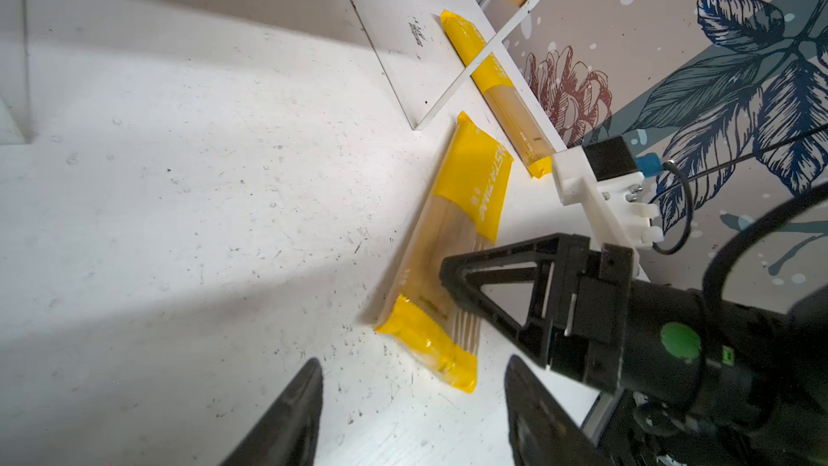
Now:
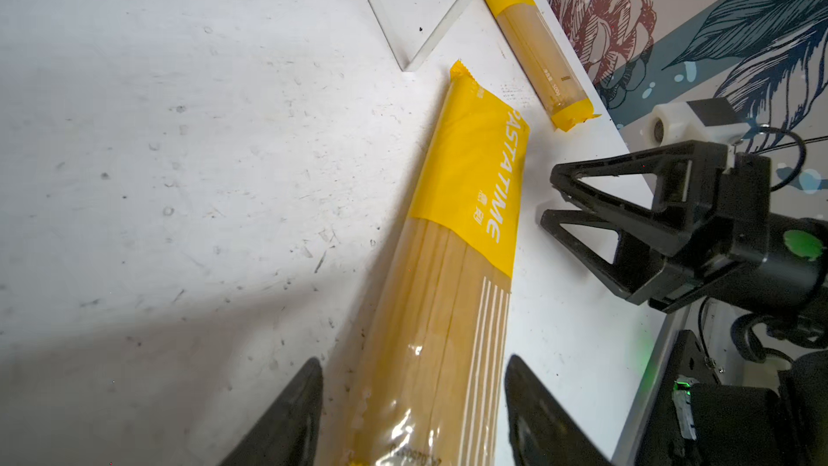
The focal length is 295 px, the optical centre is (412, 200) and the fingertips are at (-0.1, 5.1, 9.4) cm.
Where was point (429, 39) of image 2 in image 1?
[432, 108]
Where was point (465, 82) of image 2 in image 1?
[467, 124]
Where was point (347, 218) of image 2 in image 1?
[375, 222]
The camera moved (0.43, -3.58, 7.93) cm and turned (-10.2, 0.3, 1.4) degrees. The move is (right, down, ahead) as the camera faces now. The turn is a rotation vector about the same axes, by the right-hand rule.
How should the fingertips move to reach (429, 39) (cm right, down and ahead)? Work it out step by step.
Match in image 1: (432, 108)
Lens distortion: small
Without the rotation = (432, 108) rotated by (10.2, -0.3, -1.4) degrees = (429, 46)
Disparity in y = 46 − 39 = 7 px, too small to triangulate
Depth by eye ≈ 20.9 cm
Right of the camera ≈ 1.2 cm
Down from the camera ≈ -10.7 cm
Offset = (right, down, depth) − fingertips = (1.2, -10.7, 20.9) − (-0.1, 5.1, 9.4) = (1.3, -15.8, 11.5) cm
Between the fingers? no
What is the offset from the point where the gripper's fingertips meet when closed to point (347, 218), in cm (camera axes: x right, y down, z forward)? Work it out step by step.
Match in image 1: (375, 222)
Lens distortion: small
Without the rotation = (375, 222) rotated by (10.2, -0.3, -1.4) degrees = (373, 170)
Disparity in y = 170 − 218 = -48 px
Pixels from centre = 170 − 200 = -30 px
Depth = (focal length × move down − pixels from centre × move ahead) / disparity = (295 × (-3.58) − (-30) × 7.93) / (-48) = (-1056.1 − (-237.9)) / (-48) = -818.2 / (-48) = 17.0 cm
Right of the camera = (x − centre x) × depth / focal length = (347 − 412) × 17.0 / 295 = -3.7 cm
Down from the camera = (y − centre y) × depth / focal length = (218 − 200) × 17.0 / 295 = 1.0 cm
Offset = (right, down, depth) − fingertips = (-3.7, 1.0, 17.0) − (-0.1, 5.1, 9.4) = (-3.6, -4.1, 7.6) cm
Between the fingers? no
